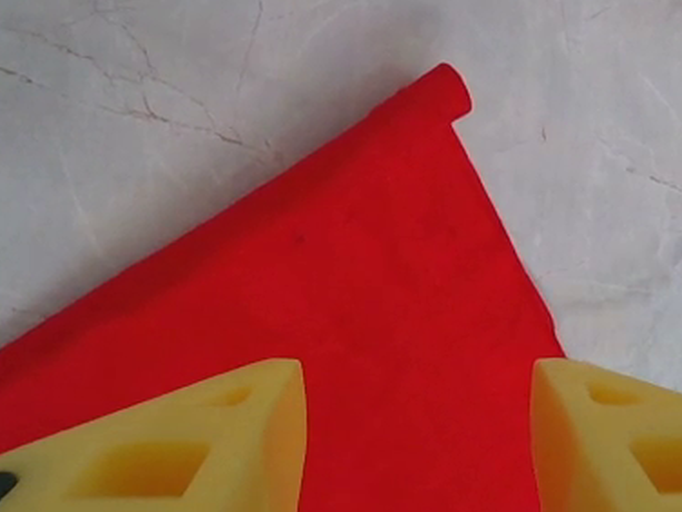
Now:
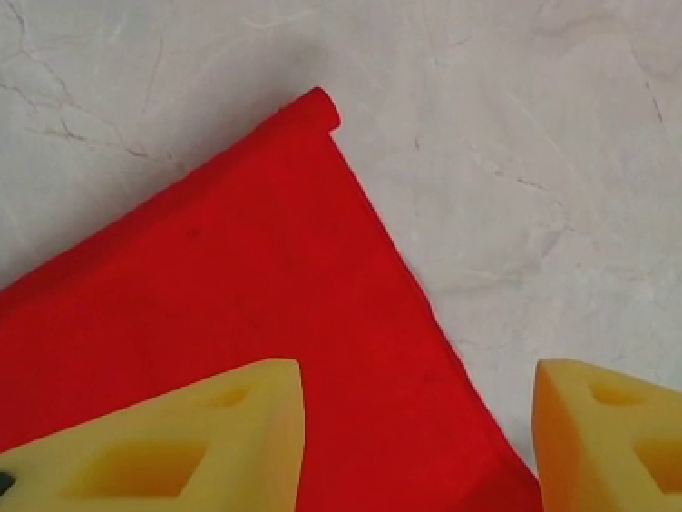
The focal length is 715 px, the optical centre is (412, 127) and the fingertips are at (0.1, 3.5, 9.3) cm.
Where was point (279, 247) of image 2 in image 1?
[391, 255]
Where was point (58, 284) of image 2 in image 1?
[138, 298]
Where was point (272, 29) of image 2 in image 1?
out of view
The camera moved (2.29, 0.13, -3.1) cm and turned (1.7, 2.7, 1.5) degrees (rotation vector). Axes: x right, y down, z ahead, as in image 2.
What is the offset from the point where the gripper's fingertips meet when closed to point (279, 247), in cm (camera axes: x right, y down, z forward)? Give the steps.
Match in image 1: (391, 255)
Lens distortion: small
Without the rotation = (391, 255) rotated by (-1.7, -2.7, -1.5) degrees = (361, 278)
Shift in x = 361 - 279 = 82 px
Pixels from centre = 361 - 412 = -51 px
Depth = (focal length × move right - pixels from centre × move ahead) / shift = (715 × 2.29 - (-51) × (-3.1)) / 82 = (1637.35 - 158.1) / 82 = 1479.25 / 82 = 18.0 cm
Right of the camera = (x - centre x) × depth / focal length = (279 - 412) × 18.0 / 715 = -3.3 cm
Down from the camera = (y - centre y) × depth / focal length = (247 - 127) × 18.0 / 715 = 3.0 cm
From the fingertips = (right, down, depth) - fingertips = (-3.3, 3.0, 18.0) - (0.1, 3.5, 9.3) = (-3.4, -0.5, 8.7) cm
Between the fingers? no
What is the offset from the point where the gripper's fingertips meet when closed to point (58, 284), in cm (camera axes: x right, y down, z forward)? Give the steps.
Match in image 1: (138, 298)
Lens distortion: small
Without the rotation = (138, 298) rotated by (-1.7, -2.7, -1.5) degrees = (101, 332)
Shift in y = 332 - 284 = 48 px
Pixels from centre = 332 - 127 = 205 px
Depth = (focal length × move down - pixels from centre × move ahead) / shift = (715 × 0.13 - 205 × (-3.1)) / 48 = (92.95 - (-635.5)) / 48 = 728.45 / 48 = 15.2 cm
Right of the camera = (x - centre x) × depth / focal length = (58 - 412) × 15.2 / 715 = -7.5 cm
Down from the camera = (y - centre y) × depth / focal length = (284 - 127) × 15.2 / 715 = 3.3 cm
From the fingertips = (right, down, depth) - fingertips = (-7.5, 3.3, 15.2) - (0.1, 3.5, 9.3) = (-7.6, -0.2, 5.9) cm
Between the fingers? no
